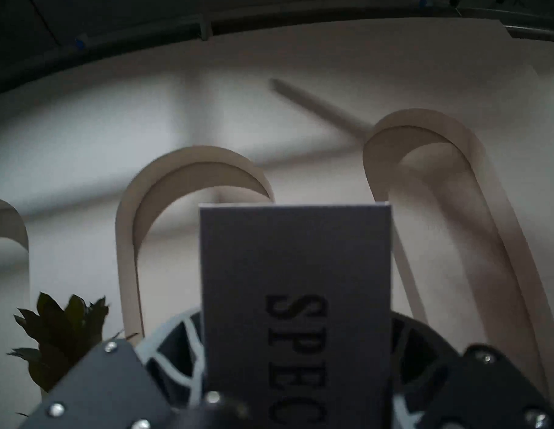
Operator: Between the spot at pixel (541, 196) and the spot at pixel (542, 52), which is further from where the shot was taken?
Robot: spot at pixel (542, 52)
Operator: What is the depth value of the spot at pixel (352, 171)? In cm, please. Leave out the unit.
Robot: 153
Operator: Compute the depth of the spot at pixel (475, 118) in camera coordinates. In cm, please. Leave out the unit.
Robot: 166
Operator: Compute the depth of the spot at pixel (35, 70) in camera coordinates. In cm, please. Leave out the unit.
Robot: 176
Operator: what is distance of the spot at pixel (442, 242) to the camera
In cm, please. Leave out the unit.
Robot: 160
